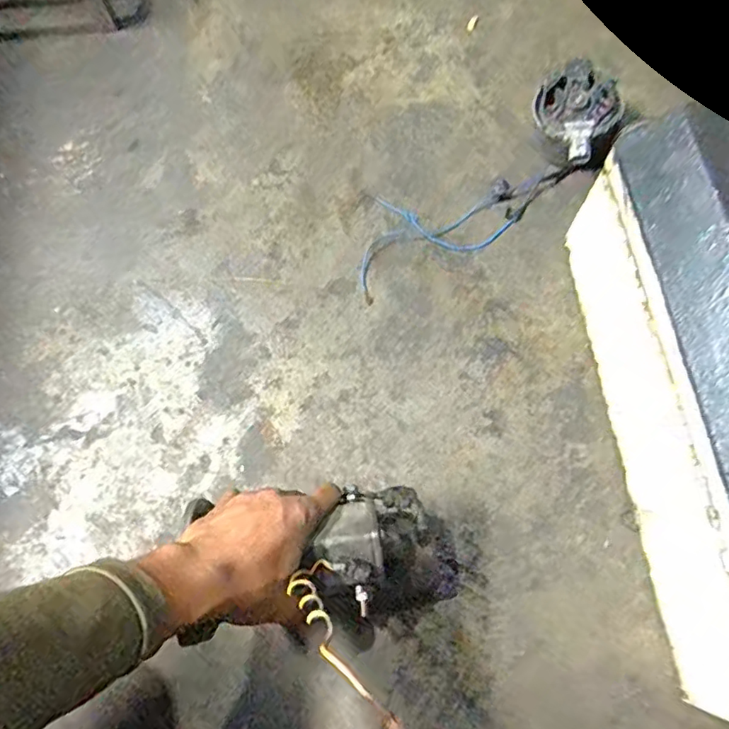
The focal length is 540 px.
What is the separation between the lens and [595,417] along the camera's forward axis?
57.9cm

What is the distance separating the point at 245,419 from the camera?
593 mm

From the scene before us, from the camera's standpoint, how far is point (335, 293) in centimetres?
64.1

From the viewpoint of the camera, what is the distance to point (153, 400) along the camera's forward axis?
606 mm

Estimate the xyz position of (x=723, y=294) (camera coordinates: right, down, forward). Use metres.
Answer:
(0.273, -0.053, 0.413)

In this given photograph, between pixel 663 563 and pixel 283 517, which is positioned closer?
pixel 283 517

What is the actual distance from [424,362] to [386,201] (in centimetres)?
21.7

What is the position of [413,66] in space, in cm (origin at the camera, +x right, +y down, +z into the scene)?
(6.9, -41.5, 75.9)

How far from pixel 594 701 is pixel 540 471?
0.676ft

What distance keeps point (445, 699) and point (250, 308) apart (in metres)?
0.447

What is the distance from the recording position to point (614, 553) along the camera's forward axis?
0.533 m

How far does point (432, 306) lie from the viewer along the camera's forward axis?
2.081ft

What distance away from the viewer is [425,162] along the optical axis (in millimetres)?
699

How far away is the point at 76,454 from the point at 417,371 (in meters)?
0.381

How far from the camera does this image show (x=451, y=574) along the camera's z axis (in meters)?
0.529

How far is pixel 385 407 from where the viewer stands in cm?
59.2

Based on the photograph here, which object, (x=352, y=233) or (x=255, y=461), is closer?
(x=255, y=461)

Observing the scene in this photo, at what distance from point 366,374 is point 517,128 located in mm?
403

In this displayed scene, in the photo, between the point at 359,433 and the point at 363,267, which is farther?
the point at 363,267

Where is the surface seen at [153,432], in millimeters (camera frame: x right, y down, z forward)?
(-229, 74, 591)

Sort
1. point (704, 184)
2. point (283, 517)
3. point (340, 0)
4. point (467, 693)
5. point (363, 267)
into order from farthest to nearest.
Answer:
1. point (340, 0)
2. point (363, 267)
3. point (467, 693)
4. point (704, 184)
5. point (283, 517)

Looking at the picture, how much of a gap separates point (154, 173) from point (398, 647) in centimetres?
63.6

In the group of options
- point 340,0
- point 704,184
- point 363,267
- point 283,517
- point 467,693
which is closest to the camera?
point 283,517
